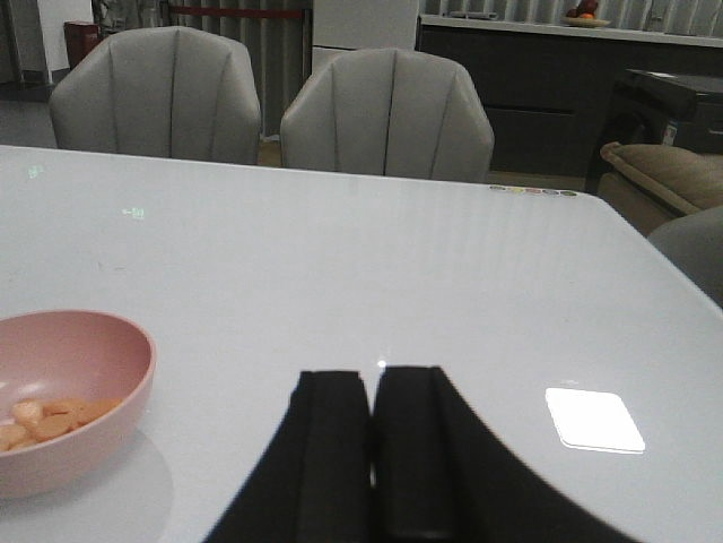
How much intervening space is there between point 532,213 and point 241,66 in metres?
0.824

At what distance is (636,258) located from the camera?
666 millimetres

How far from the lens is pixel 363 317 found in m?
0.503

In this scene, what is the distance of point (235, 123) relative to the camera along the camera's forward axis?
4.150 feet

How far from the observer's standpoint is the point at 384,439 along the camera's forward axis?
0.296ft

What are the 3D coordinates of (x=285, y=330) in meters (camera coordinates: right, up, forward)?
(-0.062, -0.062, 0.473)

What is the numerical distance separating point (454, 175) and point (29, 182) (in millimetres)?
817

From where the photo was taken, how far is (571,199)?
0.863m

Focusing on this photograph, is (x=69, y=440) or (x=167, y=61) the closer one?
(x=69, y=440)

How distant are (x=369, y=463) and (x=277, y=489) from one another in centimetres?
1.6

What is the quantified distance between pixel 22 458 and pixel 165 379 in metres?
0.130

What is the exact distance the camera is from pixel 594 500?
332 millimetres

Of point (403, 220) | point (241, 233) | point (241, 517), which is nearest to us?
point (241, 517)

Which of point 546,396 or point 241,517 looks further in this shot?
point 546,396

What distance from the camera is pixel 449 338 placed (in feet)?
1.574

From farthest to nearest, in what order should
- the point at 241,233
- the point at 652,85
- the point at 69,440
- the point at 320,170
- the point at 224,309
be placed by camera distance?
the point at 652,85
the point at 320,170
the point at 241,233
the point at 224,309
the point at 69,440

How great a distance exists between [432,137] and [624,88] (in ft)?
3.593

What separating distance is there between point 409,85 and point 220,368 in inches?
39.96

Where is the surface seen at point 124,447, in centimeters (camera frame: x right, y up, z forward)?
(-14.2, -11.5, 34.2)

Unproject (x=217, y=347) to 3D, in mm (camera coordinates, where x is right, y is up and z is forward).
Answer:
(-112, -71, 443)

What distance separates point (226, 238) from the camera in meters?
0.641

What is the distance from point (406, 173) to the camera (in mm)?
1308

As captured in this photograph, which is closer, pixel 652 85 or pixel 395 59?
pixel 395 59
